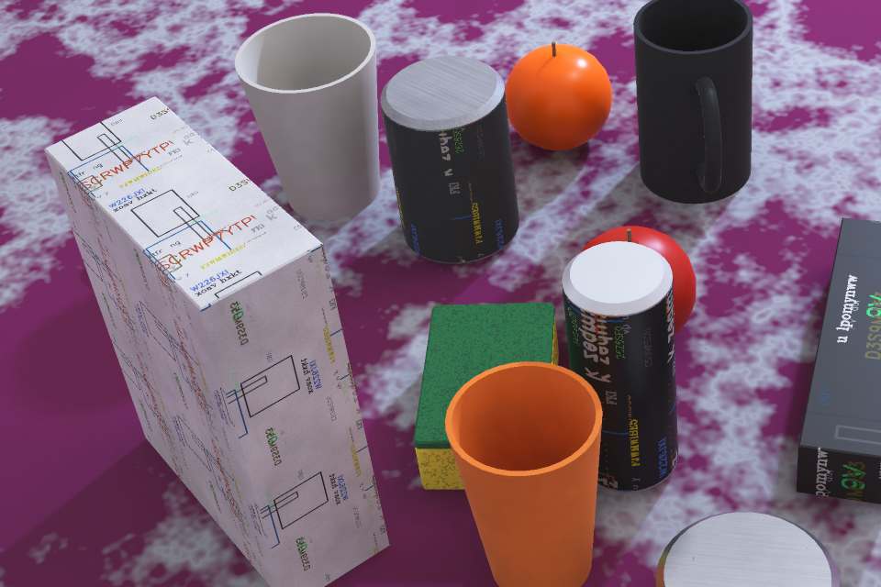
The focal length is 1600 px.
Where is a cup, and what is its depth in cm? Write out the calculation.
Pixel: (522, 436)
Edges: (460, 474), (597, 474)
Apparent size = 597 - 460 = 137 px
Physical size: about 6.4 cm
Depth = focal length * physical size / apparent size = 1600 * 6.4 / 137 = 74.7 cm
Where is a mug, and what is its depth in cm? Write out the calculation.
Pixel: (694, 97)
Edges: (637, 101), (751, 101)
Apparent size = 751 - 637 = 114 px
Physical size: about 6.9 cm
Depth = focal length * physical size / apparent size = 1600 * 6.9 / 114 = 96.8 cm
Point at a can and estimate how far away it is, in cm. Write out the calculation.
Pixel: (626, 358)
Edges: (572, 371), (674, 362)
Apparent size = sqrt((674 - 572)^2 + (371 - 362)^2) = 102 px
Physical size: about 5.0 cm
Depth = focal length * physical size / apparent size = 1600 * 5.0 / 102 = 78.4 cm
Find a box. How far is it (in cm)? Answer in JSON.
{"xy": [226, 341], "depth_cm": 68.8}
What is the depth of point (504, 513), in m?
0.737
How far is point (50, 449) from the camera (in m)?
0.912
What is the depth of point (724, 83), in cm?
94.9
